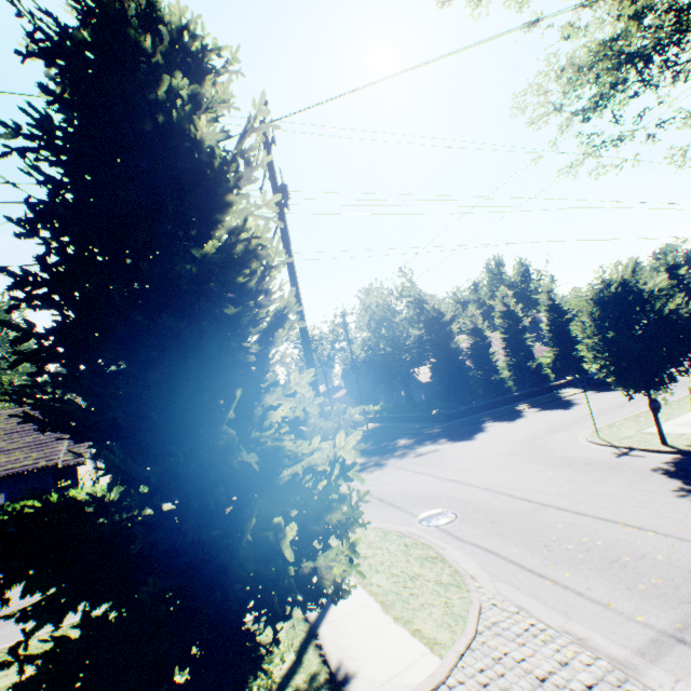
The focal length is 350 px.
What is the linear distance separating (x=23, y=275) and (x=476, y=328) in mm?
31457

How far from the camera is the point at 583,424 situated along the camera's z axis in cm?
1725

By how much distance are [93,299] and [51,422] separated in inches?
68.1

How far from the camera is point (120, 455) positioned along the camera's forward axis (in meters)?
3.16

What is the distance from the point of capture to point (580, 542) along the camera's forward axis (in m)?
7.12

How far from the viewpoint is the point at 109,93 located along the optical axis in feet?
14.6

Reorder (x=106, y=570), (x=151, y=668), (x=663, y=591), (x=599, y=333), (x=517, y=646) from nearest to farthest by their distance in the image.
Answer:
1. (x=151, y=668)
2. (x=106, y=570)
3. (x=517, y=646)
4. (x=663, y=591)
5. (x=599, y=333)

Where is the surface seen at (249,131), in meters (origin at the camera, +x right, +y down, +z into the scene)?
(-1.75, -3.92, 6.32)

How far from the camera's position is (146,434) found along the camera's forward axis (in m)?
4.47

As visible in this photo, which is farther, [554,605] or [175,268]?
[554,605]

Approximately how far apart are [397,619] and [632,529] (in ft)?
17.4

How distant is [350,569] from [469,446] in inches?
581

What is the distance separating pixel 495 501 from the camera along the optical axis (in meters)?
10.1

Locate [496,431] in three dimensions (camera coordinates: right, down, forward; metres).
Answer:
(8.76, 4.99, 20.09)

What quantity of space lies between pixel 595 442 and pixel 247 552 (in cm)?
1483

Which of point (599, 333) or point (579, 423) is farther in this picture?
point (579, 423)

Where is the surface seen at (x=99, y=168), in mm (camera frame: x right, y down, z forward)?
(-3546, -2549, 4988)

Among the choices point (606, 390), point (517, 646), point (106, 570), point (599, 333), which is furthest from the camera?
point (606, 390)

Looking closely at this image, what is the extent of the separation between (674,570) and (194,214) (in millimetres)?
10028

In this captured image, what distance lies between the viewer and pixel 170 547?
4.86m

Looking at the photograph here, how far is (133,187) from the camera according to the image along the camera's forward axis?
4734 mm

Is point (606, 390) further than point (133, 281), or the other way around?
point (606, 390)

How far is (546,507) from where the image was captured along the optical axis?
9023 mm
